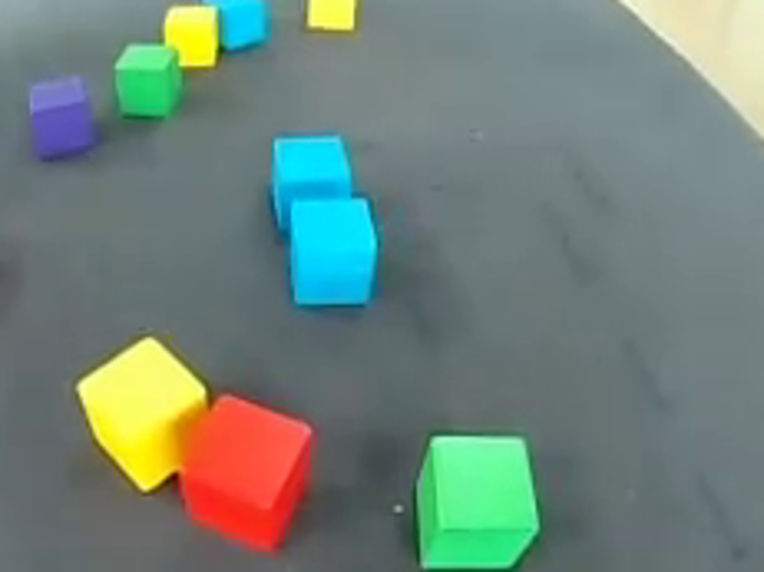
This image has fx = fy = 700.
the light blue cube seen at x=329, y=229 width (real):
0.031 m
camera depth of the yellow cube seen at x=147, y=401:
0.205 m
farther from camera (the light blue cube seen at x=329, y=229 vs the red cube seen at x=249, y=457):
the light blue cube
